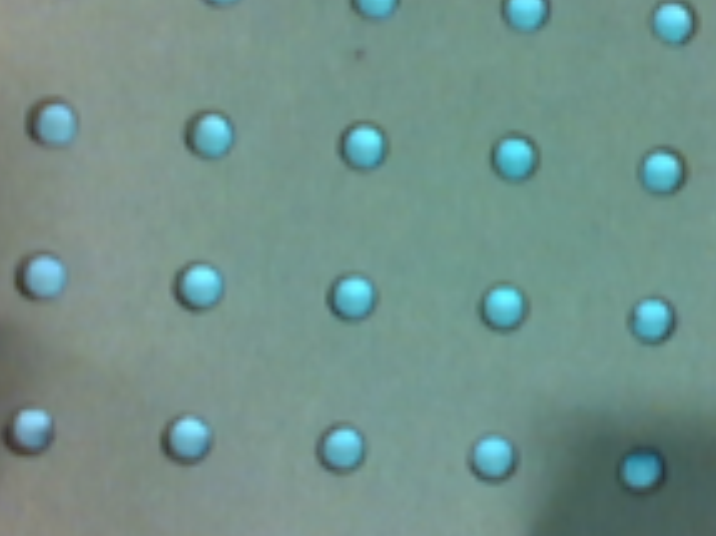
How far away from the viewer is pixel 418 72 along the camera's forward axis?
0.255 m

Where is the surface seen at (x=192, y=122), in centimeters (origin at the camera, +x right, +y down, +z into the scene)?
(-2.7, -2.4, 25.7)

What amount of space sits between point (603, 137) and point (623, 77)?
11mm

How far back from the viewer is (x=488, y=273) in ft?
0.840

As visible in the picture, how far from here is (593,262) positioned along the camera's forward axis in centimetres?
25.5

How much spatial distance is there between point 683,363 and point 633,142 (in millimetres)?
38

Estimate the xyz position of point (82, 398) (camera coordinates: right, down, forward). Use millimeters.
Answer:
(-45, 21, 259)

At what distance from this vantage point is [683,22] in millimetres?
255

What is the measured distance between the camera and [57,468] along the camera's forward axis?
0.850 feet

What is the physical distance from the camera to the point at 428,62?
0.255 m

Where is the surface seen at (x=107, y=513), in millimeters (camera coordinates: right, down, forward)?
(-41, 40, 259)

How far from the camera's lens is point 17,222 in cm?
25.8

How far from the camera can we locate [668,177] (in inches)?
10.10

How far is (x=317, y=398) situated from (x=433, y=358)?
20 mm

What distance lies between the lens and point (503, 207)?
25.5cm

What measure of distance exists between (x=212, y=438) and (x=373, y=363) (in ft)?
0.095

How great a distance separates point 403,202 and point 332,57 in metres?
0.027
